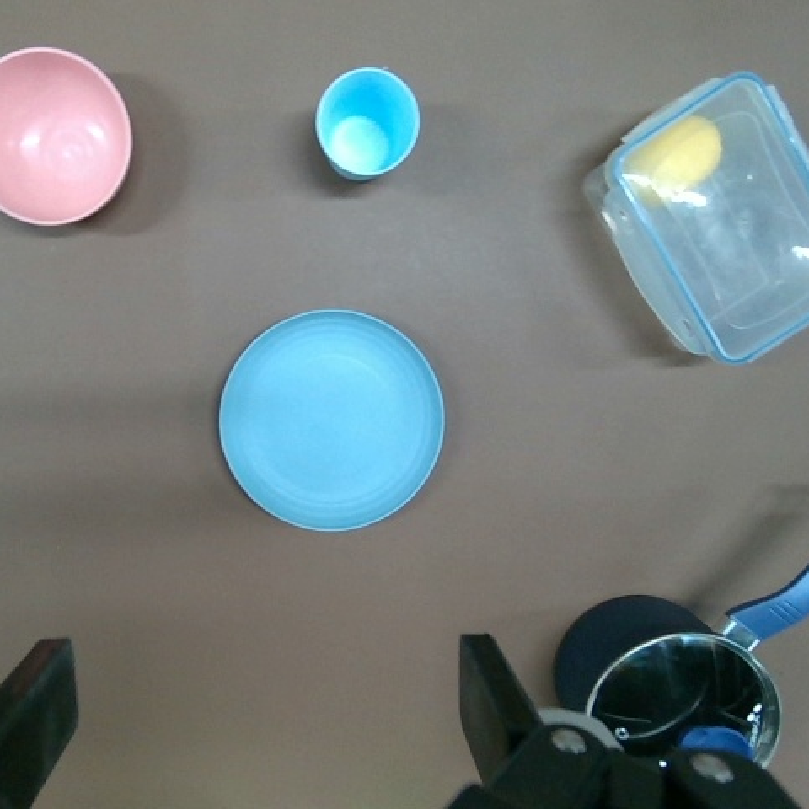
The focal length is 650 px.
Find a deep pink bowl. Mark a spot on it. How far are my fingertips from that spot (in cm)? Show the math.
Where the fingertips would meet: pixel (269, 644), depth ~ 16.4 cm
Deep pink bowl: pixel (46, 132), depth ~ 54.7 cm
Ahead = object depth - fingertip depth = 54.7 - 16.4 = 38.3 cm
Right of the fingertips ~ -21.4 cm
Down from the fingertips ~ -29.2 cm
Straight-line distance = sqrt(ahead**2 + right**2 + down**2) = sqrt(38.3**2 + (-21.4)**2 + (-29.2)**2) = 52.7 cm
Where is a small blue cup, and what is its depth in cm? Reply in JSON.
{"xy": [368, 123], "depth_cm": 55.0}
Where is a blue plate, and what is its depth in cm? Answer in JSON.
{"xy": [332, 422], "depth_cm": 59.8}
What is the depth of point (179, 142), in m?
0.56
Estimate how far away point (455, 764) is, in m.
0.66
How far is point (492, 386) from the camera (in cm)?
59.9
